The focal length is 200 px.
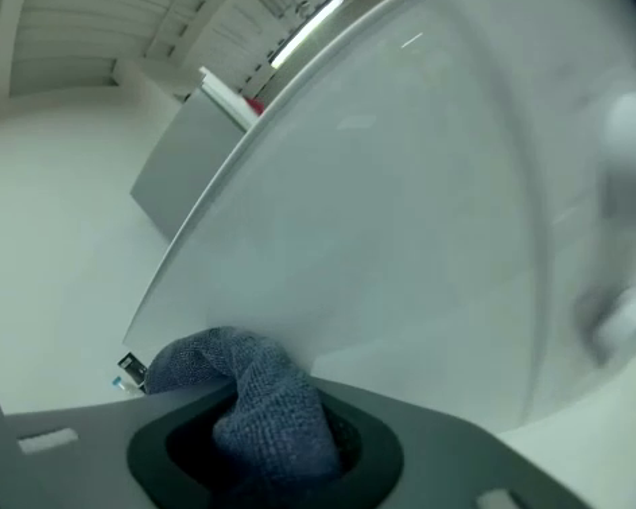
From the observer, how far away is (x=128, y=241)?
0.628 metres

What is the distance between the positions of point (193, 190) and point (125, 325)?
54.7cm

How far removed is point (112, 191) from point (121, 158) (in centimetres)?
27.6

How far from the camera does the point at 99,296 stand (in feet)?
1.470

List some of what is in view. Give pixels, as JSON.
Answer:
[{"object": "white microwave", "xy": [437, 209]}, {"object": "blue cloth", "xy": [263, 411]}]

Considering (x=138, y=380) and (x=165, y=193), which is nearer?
(x=138, y=380)

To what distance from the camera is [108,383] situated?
1.141 ft

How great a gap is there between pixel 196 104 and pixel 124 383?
3.100 ft

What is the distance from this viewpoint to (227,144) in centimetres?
56.1

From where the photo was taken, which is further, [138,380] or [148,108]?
[148,108]

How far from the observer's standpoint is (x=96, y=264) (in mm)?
481

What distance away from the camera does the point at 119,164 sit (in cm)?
72.3

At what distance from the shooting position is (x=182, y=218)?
0.641m

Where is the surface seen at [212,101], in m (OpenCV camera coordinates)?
(-0.301, -0.493, 0.511)

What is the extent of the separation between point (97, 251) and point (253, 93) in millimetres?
3418

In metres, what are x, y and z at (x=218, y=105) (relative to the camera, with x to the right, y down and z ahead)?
(-0.278, -0.472, 0.515)

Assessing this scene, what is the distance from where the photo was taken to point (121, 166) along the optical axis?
73.3cm
